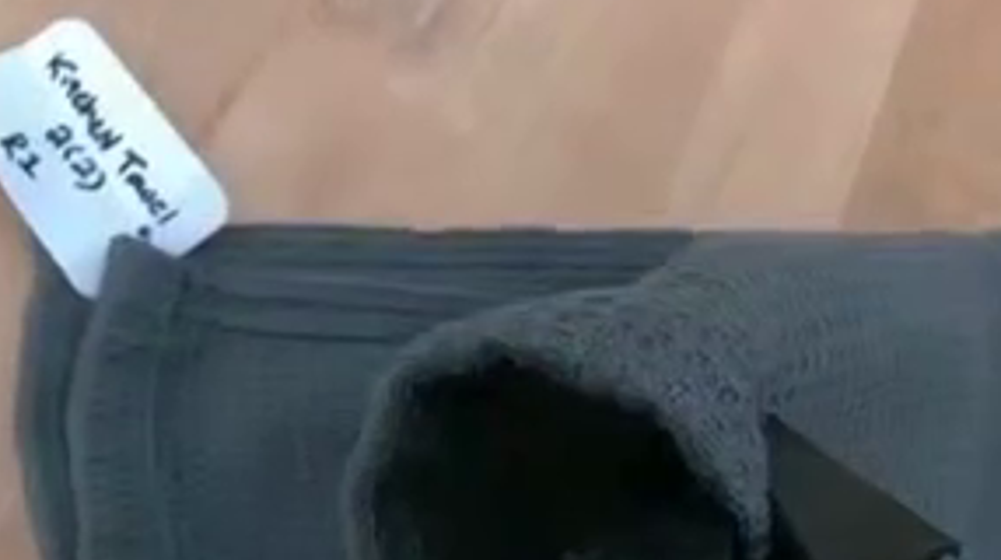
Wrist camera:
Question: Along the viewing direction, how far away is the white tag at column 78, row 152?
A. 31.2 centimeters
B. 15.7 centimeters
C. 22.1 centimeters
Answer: C.

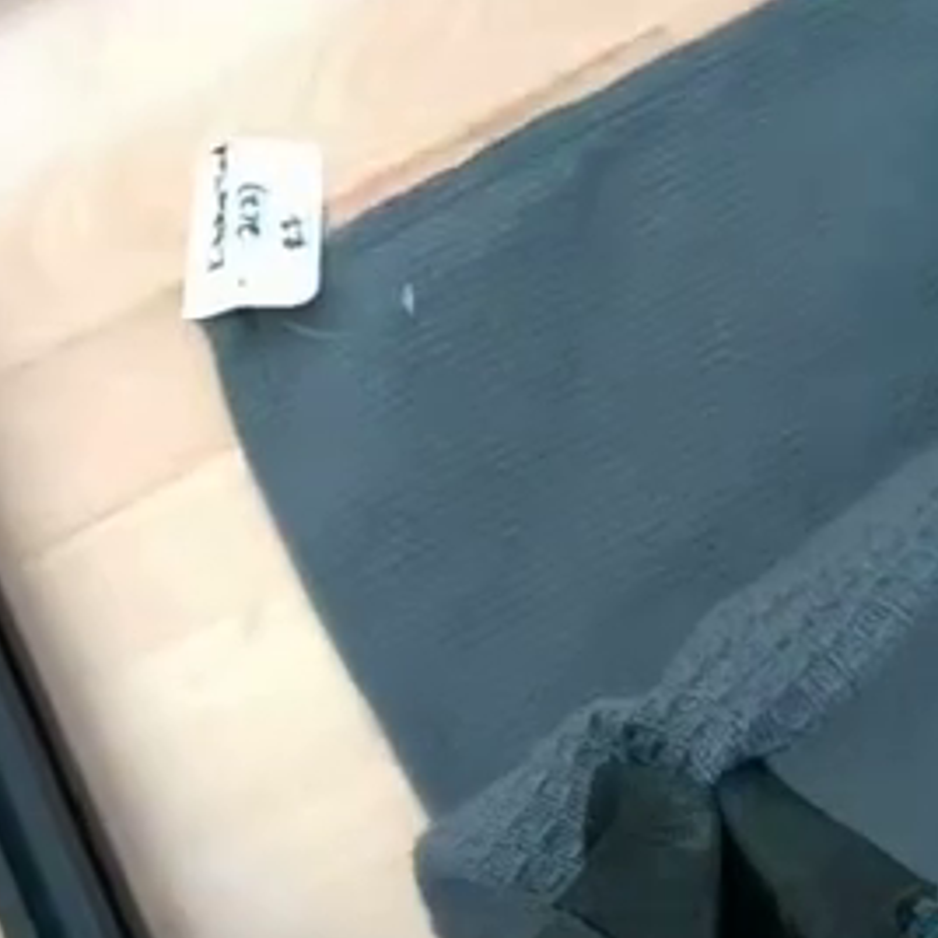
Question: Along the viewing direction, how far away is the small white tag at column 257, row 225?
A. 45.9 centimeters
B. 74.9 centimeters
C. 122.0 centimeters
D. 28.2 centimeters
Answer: D.

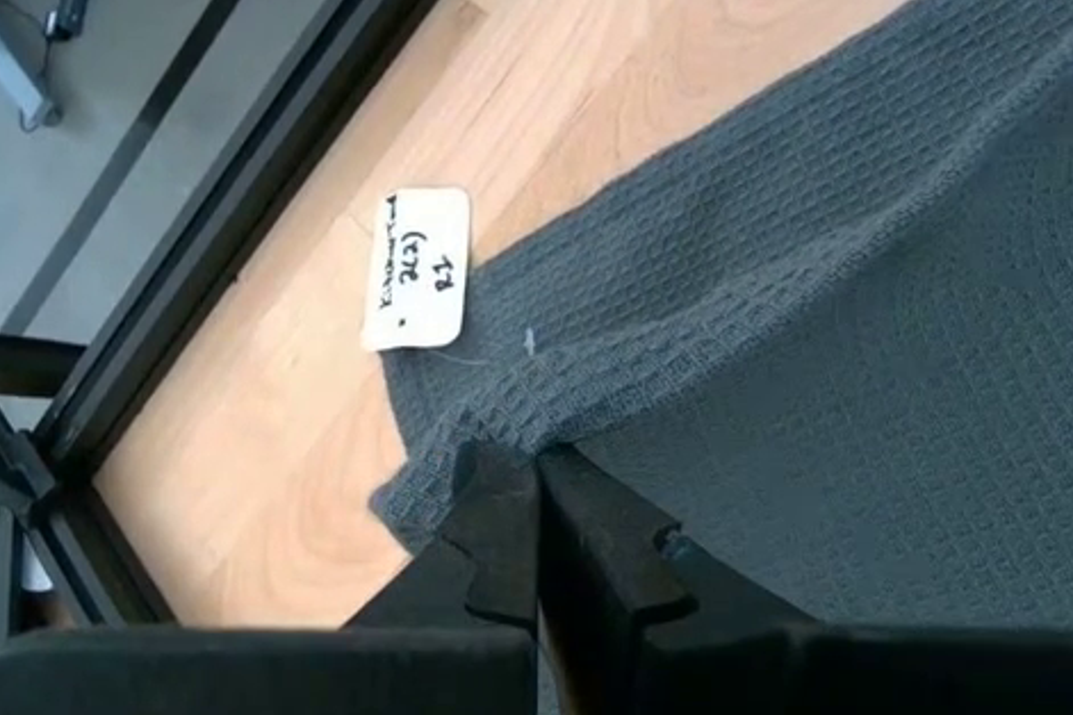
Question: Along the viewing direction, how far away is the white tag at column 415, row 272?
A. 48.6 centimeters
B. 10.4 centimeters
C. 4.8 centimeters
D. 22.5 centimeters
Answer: D.

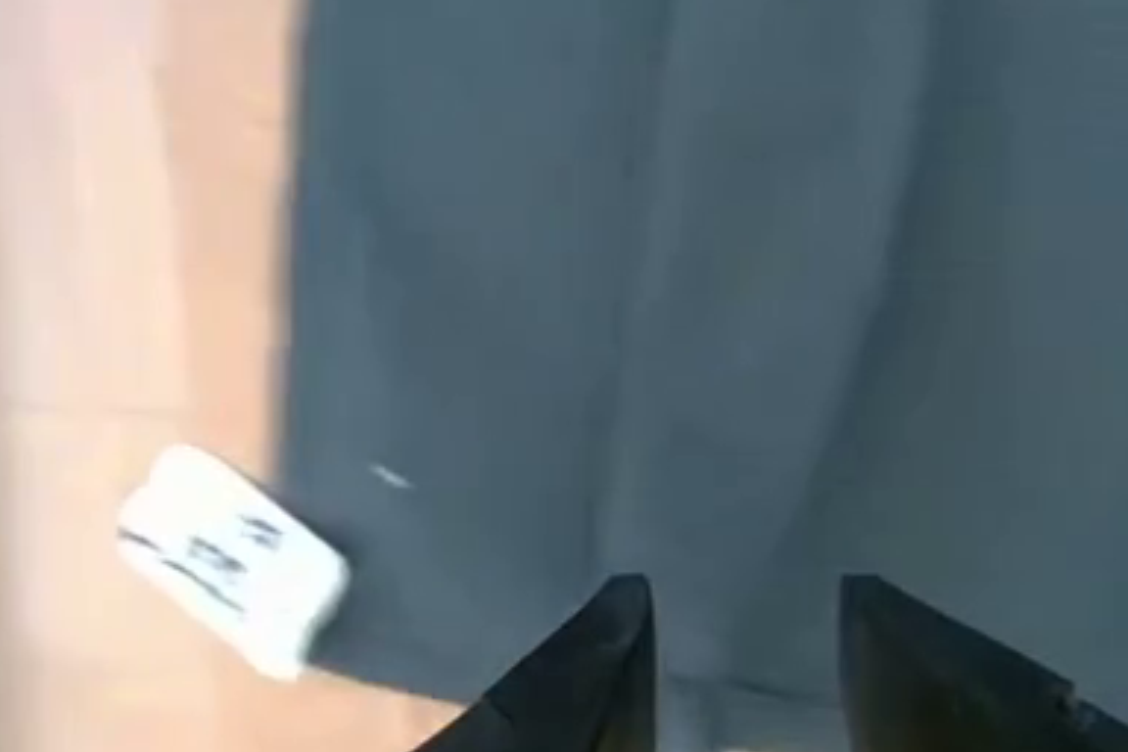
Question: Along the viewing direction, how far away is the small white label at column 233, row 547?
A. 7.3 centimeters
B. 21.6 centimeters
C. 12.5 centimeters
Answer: B.

